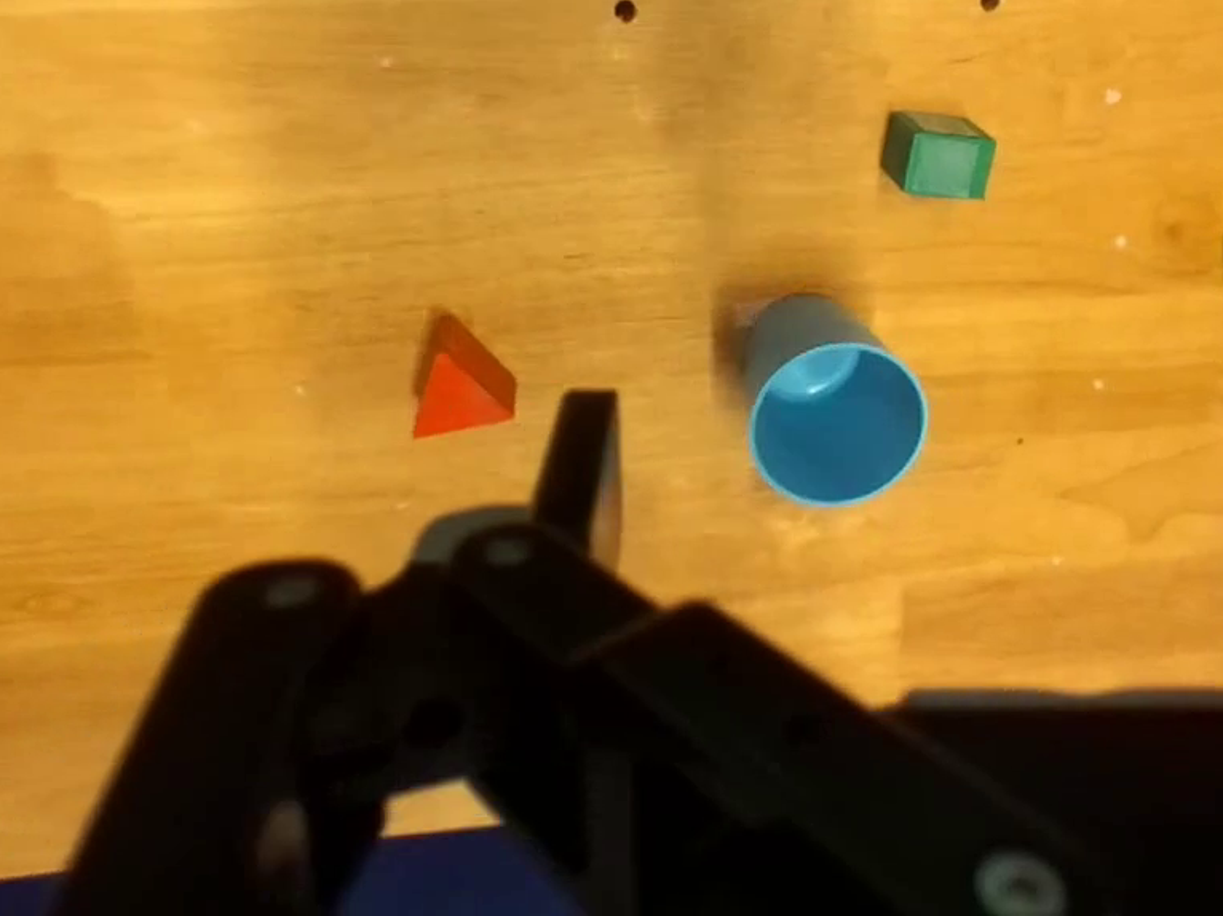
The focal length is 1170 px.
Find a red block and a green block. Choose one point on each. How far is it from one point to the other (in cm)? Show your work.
Red block: pixel (465, 380), depth ≈ 53.8 cm
Green block: pixel (941, 158), depth ≈ 52.6 cm
Offset across the image ≈ 23.8 cm
Depth offset = 53.8 - 52.6 = 1.2 cm
Straight-line distance = √(offset across the image² + depth offset²) = √(23.8² + 1.2²) = 23.8 cm
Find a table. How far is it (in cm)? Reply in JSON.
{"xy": [29, 5], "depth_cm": 49.3}
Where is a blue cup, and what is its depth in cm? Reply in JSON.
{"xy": [840, 425], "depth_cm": 58.6}
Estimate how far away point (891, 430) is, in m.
0.56
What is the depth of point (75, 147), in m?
0.52
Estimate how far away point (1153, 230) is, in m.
0.59
